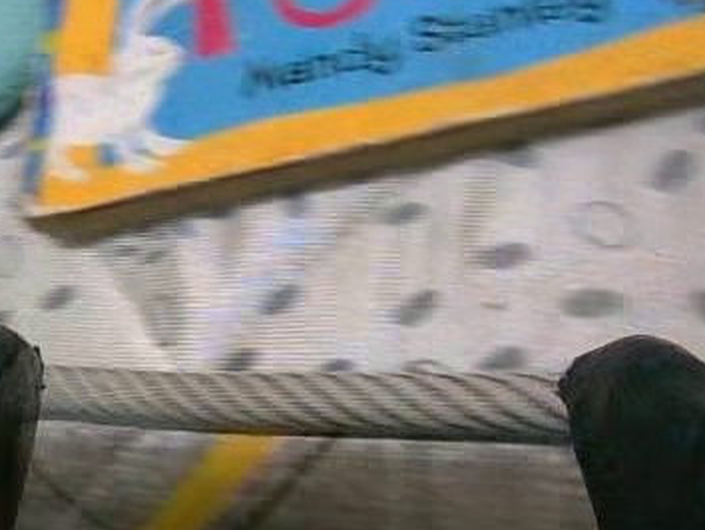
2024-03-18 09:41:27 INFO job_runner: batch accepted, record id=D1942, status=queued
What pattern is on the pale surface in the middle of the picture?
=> It has scattered grey oval spots on a whitish background.
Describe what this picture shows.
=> A blurry close-up shows two black gripper fingers with a grey twisted rope-like length between them, above a pale spotted surface where a blue and yellow book with a white rabbit-like animal on its cover lies.
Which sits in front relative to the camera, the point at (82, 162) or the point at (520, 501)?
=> point at (520, 501)
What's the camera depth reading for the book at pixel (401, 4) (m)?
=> 0.168
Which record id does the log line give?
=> D1942
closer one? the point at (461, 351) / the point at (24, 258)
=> point at (461, 351)
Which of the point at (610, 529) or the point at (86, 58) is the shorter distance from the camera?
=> point at (610, 529)
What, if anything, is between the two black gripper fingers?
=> A grey, twisted, rope-like length spans the gap between the two black fingers.
